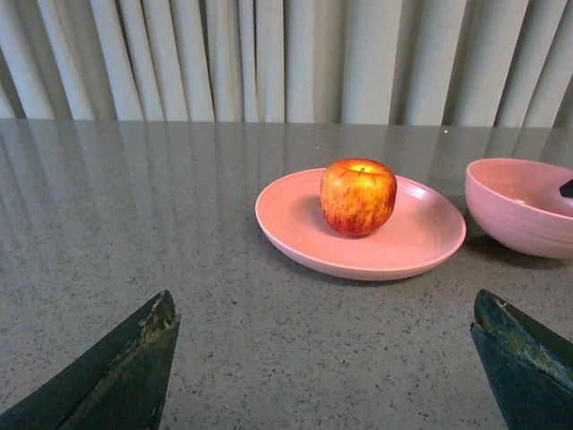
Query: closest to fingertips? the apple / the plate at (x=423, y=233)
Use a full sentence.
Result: Looking at the apple and the plate, the one closer to the robot's fingers is the apple.
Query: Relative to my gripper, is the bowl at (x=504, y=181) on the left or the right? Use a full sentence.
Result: The bowl is positioned to the gripper's right.
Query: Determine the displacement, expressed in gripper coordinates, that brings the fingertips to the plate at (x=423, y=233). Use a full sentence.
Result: The fingertips will meet the plate at (x=423, y=233) after a gripper-frame move of 0.123 m right, 0.113 m down and 0.212 m forward.
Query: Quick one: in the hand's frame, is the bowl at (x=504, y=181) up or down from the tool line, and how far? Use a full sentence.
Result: The TCP, moving up or down in the gripper frame to center on the bowl at (x=504, y=181), needs to go 0.082 m down.
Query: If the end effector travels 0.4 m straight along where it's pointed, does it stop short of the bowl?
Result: No
